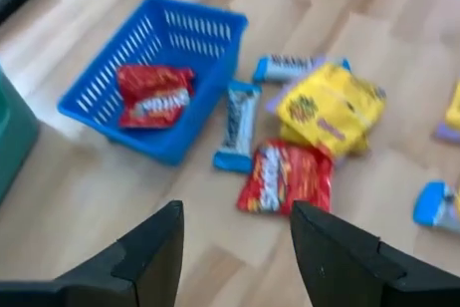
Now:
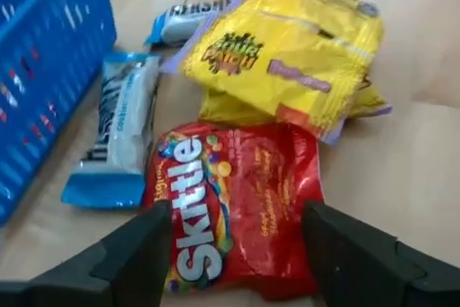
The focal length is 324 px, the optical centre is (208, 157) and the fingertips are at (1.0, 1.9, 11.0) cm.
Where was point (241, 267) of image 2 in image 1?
[286, 208]
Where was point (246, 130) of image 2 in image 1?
[300, 148]
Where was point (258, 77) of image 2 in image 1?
[312, 126]
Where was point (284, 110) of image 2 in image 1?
[320, 144]
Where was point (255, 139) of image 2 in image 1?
[304, 155]
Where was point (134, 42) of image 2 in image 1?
[245, 73]
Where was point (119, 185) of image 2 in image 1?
[239, 161]
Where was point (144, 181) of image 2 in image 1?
[252, 163]
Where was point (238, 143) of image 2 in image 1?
[296, 155]
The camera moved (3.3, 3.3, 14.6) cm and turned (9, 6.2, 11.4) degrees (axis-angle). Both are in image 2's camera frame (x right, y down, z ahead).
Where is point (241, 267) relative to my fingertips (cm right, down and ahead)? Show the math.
Same point in image 1: (286, 208)
Lens distortion: small
Without the rotation = (286, 208) rotated by (-9, -6.2, -11.4) degrees = (266, 246)
Disparity in x = 266 - 241 = 25 px
Pixels from centre = 266 - 208 = 58 px
Depth = (focal length × move right - pixels from centre × move ahead) / disparity = (324 × 3.3 - 58 × 14.6) / 25 = (1069.2 - 846.8) / 25 = 222.4 / 25 = 8.9 cm
Right of the camera = (x - centre x) × depth / focal length = (241 - 208) × 8.9 / 324 = 0.9 cm
Down from the camera = (y - centre y) × depth / focal length = (267 - 157) × 8.9 / 324 = 3.0 cm
From the fingertips = (right, down, depth) - fingertips = (0.9, 3.0, 8.9) - (1.0, 1.9, 11.0) = (-0.1, 1.1, -2.1) cm
Between the fingers? yes
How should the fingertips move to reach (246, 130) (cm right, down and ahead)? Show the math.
Same point in image 1: (300, 148)
Lens distortion: small
Without the rotation = (300, 148) rotated by (-9, -6.2, -11.4) degrees = (265, 184)
Disparity in y = 184 - 130 = 54 px
Pixels from centre = 184 - 157 = 27 px
Depth = (focal length × move down - pixels from centre × move ahead) / disparity = (324 × 3.3 - 27 × 14.6) / 54 = (1069.2 - 394.2) / 54 = 675 / 54 = 12.5 cm
Right of the camera = (x - centre x) × depth / focal length = (246 - 208) × 12.5 / 324 = 1.5 cm
Down from the camera = (y - centre y) × depth / focal length = (130 - 157) × 12.5 / 324 = -1.0 cm
From the fingertips = (right, down, depth) - fingertips = (1.5, -1.0, 12.5) - (1.0, 1.9, 11.0) = (0.5, -2.9, 1.5) cm
Between the fingers? no
